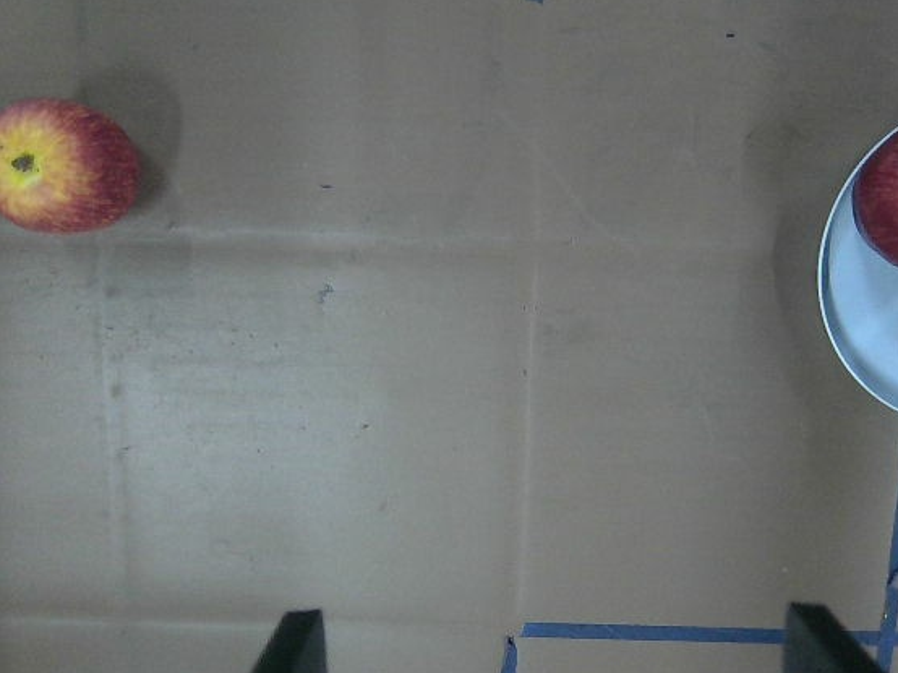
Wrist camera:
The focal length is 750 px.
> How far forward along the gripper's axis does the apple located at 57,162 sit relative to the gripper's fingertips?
0.220 metres
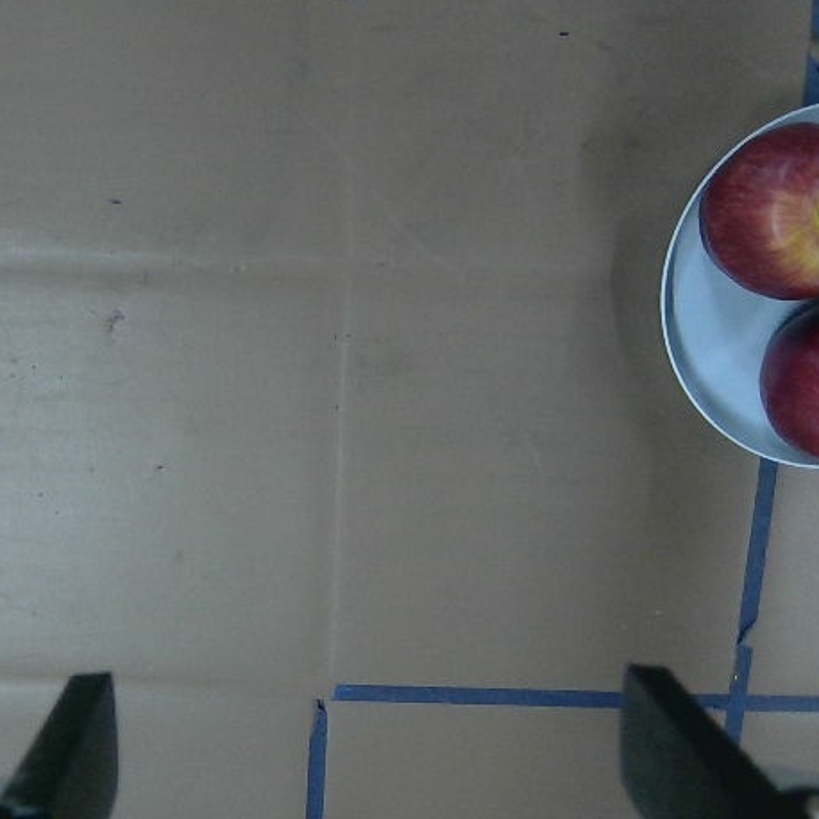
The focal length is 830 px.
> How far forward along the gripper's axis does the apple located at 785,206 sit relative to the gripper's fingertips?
0.209 metres
